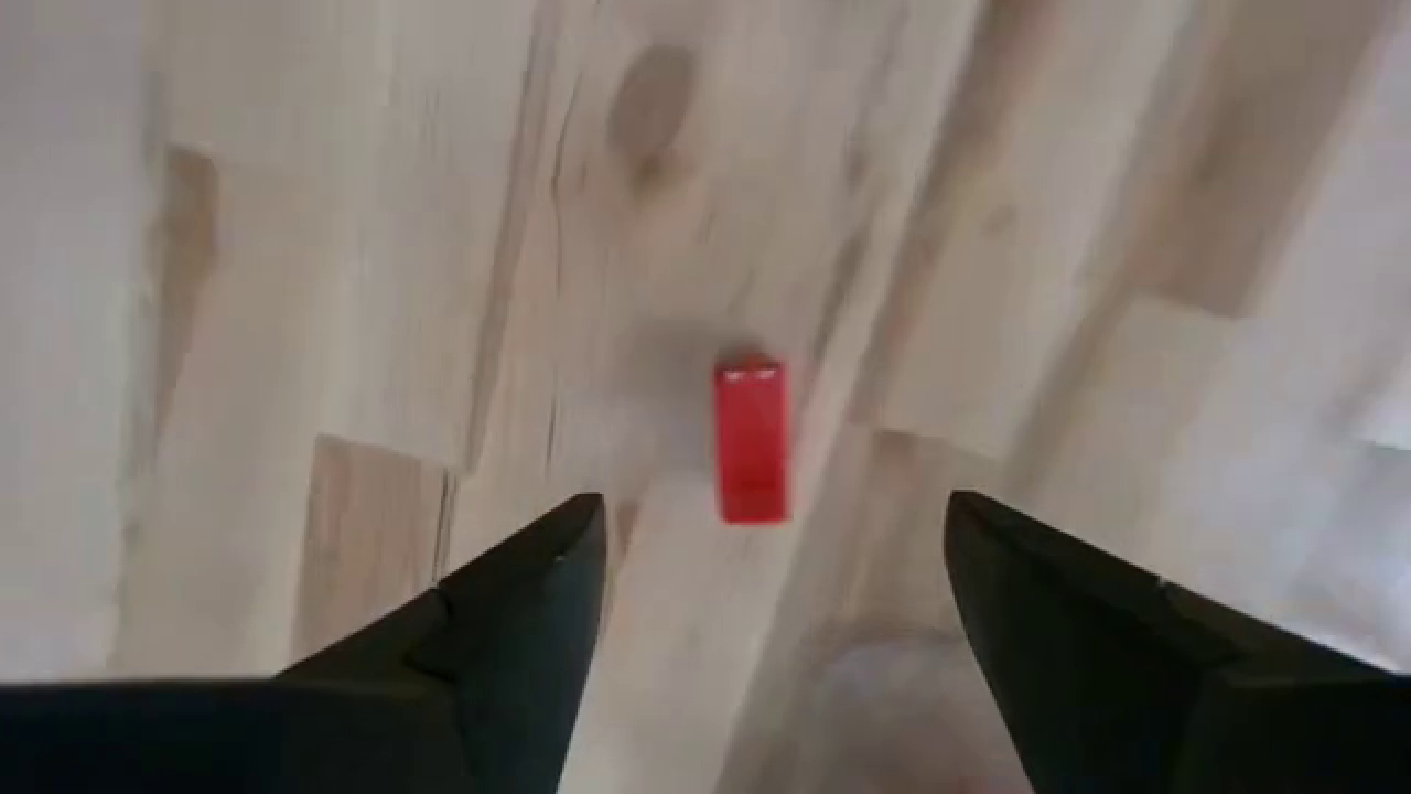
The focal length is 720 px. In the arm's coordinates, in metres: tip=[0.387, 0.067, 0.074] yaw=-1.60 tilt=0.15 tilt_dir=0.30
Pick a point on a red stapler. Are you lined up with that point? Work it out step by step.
Red stapler: pixel (750, 440)
Where the gripper would land: (778, 426)
Offset right in the image: about -0.007 m
Offset up in the image: about -0.003 m
Image right, in the arm's axes = (cos(yaw), sin(yaw)) = (cos(-1.60), sin(-1.60)) = (-0.029, -1.000)
Image up, in the arm's axes = (-sin(yaw), cos(yaw)) = (1.000, -0.029)
Move = offset right * image right + offset up * image up = -0.007 * (-0.029, -1.000) + (-0.003) * (1.000, -0.029) = (-0.003, 0.007) m
Goal = tip + move = (0.387, 0.067) + (-0.003, 0.007) = (0.384, 0.074) m
Length of the move = sqrt((-0.003)^2 + 0.007^2) = 0.008 m
Lined up (within 0.02 m)? 0.008 < 0.02, so yes
